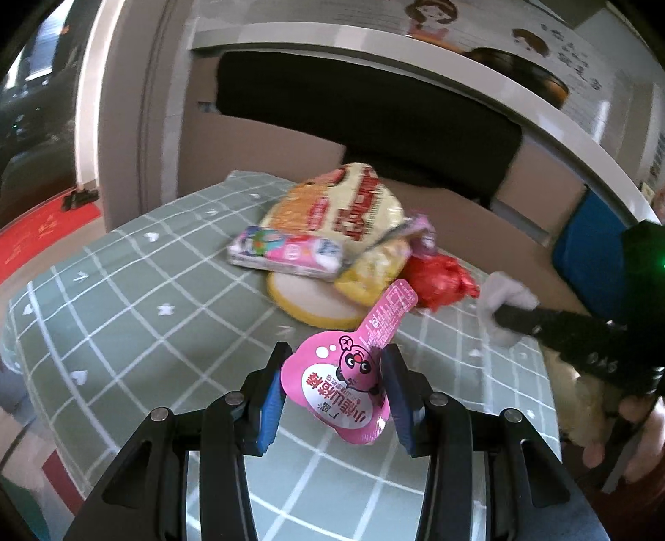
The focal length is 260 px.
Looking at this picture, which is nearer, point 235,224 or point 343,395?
point 343,395

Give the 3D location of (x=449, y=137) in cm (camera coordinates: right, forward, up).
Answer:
(19.0, 35.6, 21.9)

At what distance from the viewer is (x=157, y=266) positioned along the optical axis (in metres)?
0.21

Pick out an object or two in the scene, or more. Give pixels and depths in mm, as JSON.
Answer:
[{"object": "yellow wrapper", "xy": [373, 269], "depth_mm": 234}, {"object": "white tissue", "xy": [498, 292], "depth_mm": 156}, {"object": "pink carton", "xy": [286, 252], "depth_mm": 236}, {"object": "yellow-rimmed plate", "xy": [311, 301], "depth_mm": 219}, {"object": "green checked tablecloth", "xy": [136, 299], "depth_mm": 174}, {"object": "red wrapper", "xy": [440, 282], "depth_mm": 252}]

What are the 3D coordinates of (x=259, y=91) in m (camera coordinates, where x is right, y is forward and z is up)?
(-0.152, 0.434, 0.374)

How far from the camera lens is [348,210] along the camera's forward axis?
29.1 centimetres

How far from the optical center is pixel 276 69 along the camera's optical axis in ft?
1.30

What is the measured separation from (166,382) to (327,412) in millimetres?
118

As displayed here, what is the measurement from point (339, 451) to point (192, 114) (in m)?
0.76

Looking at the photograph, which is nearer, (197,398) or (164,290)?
(197,398)

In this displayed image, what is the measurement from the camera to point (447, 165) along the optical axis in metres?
0.38

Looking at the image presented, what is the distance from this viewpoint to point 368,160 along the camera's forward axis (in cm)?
43.7

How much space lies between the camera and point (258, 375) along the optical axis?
0.09 m

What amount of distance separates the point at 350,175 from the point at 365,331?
0.774ft

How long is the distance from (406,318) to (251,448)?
0.23 meters

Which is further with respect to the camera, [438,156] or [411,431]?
[438,156]

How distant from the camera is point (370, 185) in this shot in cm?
29.1

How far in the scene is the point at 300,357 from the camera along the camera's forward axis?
0.10 m
